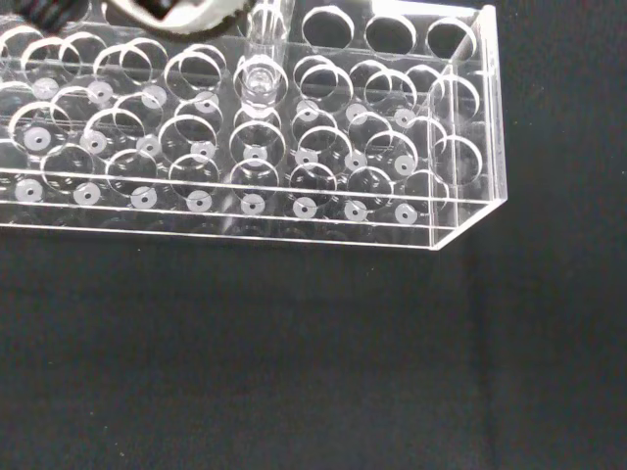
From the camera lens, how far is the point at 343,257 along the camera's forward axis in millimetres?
275

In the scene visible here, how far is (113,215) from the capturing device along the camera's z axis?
26.4cm

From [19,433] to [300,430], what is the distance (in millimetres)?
111

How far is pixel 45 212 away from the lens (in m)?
0.260

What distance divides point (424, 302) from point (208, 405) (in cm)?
10.6

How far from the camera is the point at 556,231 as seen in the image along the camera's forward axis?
0.962 ft

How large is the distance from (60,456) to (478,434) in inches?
6.81

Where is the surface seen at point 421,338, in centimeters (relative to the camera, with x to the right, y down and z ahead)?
(4.8, 4.6, 27.0)

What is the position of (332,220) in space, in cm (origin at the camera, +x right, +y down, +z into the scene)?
(0.7, -0.7, 27.1)

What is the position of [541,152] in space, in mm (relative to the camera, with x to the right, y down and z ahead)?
(113, -42, 304)

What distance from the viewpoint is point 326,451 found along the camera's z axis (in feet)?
0.825

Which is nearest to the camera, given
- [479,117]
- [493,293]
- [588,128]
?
[479,117]

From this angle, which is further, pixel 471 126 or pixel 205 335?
pixel 205 335

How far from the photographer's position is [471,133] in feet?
0.755

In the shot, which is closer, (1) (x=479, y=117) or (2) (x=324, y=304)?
(1) (x=479, y=117)

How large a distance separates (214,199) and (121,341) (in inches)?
2.83

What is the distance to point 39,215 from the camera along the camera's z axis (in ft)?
0.851

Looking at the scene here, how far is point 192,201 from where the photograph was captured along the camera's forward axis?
0.870ft

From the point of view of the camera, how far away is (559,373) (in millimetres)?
274

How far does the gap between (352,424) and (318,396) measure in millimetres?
18

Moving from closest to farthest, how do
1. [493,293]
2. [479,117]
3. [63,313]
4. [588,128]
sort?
1. [479,117]
2. [63,313]
3. [493,293]
4. [588,128]

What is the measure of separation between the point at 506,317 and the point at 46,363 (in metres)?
0.200
